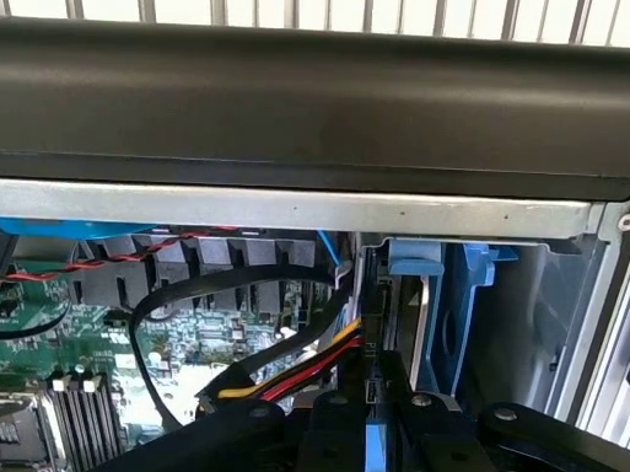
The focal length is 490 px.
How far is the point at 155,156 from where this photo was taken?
0.12 meters

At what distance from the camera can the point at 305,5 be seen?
26.0 centimetres

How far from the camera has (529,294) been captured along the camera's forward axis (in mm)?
188

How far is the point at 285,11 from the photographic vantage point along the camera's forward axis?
261 mm

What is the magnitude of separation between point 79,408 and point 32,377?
3.9 centimetres

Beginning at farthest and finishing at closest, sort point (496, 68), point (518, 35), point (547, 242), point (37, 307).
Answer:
point (37, 307) → point (518, 35) → point (547, 242) → point (496, 68)

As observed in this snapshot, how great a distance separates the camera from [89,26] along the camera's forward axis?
0.391 ft

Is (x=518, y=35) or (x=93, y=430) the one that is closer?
(x=518, y=35)

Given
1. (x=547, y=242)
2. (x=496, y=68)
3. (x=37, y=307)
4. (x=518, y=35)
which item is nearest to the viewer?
(x=496, y=68)

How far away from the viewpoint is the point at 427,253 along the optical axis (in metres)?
0.15

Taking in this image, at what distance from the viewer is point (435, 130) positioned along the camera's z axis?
11.8 cm

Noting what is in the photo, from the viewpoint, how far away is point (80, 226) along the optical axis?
140 millimetres

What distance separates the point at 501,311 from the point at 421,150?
0.391 ft

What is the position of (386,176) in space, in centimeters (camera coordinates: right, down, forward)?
(1.8, -1.5, 12.4)

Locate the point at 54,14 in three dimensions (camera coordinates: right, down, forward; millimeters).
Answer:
(-141, -120, 263)

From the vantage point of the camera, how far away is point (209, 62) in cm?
11.5

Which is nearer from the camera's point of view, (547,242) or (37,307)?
(547,242)

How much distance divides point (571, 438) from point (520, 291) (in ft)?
0.36

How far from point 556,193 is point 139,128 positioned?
10.8cm

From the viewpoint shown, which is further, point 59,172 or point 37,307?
point 37,307

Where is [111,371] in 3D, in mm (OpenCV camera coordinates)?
(-143, 96, 345)

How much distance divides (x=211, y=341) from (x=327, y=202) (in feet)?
0.76

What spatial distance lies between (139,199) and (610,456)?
0.12 m
